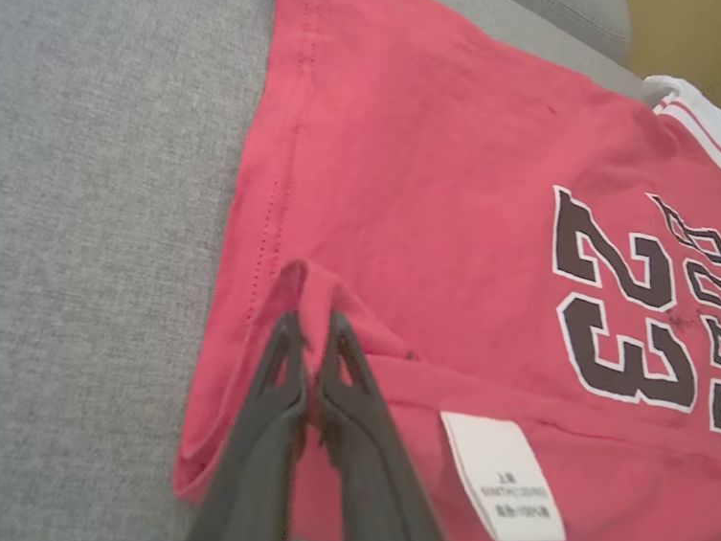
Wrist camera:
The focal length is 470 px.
> Distance from camera to the white care label at column 503, row 481: does it exceed 200 millimetres? True or false?
false
> depth of the point at column 550, row 358
183 millimetres
> Distance from the white care label at column 503, row 481 to the point at column 124, row 169?
133 millimetres
> Estimate depth: the point at column 124, row 169.
134 millimetres
